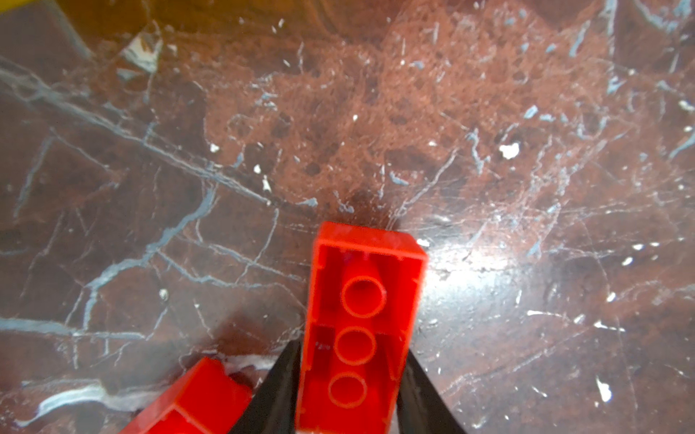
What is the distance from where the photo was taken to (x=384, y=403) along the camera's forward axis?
80 millimetres

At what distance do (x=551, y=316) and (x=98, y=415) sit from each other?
0.658ft

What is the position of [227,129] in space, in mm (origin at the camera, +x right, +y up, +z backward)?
(-40, 27, -82)

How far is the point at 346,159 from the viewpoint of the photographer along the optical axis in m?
0.085

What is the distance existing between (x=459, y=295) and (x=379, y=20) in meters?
0.096

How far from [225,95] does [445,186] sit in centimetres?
8.0

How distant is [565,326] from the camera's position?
0.101 m

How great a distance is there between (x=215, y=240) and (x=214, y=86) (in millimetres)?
49

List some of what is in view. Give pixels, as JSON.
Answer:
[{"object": "red brick", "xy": [361, 320]}]

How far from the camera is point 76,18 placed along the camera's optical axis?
0.074 metres

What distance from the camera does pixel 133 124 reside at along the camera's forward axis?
81 mm

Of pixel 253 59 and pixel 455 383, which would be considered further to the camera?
pixel 455 383

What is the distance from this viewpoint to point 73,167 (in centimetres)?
8.4

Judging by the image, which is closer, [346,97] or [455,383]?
[346,97]

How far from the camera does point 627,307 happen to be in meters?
0.099

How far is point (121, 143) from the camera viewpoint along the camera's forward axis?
0.083m

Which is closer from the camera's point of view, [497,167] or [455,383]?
[497,167]

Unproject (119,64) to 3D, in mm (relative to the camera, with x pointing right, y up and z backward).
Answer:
(-72, 45, -77)
